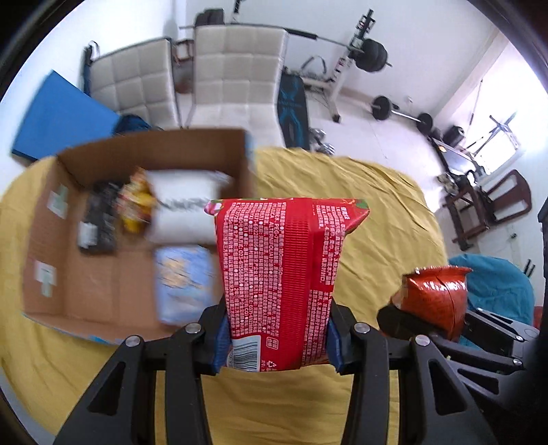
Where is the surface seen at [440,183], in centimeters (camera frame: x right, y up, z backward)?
(175.3, 51.7, -168.9)

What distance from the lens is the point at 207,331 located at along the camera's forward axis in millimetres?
78

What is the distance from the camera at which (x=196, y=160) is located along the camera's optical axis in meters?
0.314

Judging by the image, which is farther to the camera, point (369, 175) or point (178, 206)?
point (369, 175)

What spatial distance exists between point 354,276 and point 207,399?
30.6 centimetres

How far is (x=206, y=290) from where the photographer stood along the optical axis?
244 millimetres

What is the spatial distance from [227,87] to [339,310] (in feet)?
3.458

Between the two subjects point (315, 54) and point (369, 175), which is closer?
point (369, 175)

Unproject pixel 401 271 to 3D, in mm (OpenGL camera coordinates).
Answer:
(243, -76, -351)

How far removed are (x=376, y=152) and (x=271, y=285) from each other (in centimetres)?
188.2

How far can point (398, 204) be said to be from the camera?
0.409 meters

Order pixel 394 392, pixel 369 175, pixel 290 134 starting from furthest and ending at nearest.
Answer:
pixel 290 134 > pixel 369 175 > pixel 394 392

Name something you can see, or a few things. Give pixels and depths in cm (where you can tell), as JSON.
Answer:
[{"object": "open cardboard box", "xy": [103, 274], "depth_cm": 24.5}, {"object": "red packet", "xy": [284, 274], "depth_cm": 8.7}, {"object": "blue mat", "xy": [58, 116]}, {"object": "white pillow pack", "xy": [185, 205], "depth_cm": 25.9}, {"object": "orange foil bag", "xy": [435, 298]}, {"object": "pale blue packet", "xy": [182, 281], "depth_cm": 24.0}]

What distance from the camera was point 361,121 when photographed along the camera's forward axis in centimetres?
174.4

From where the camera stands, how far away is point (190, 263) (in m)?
0.249

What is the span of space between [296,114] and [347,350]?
5.030 ft

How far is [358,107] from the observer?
1.850 meters

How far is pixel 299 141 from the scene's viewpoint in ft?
4.162
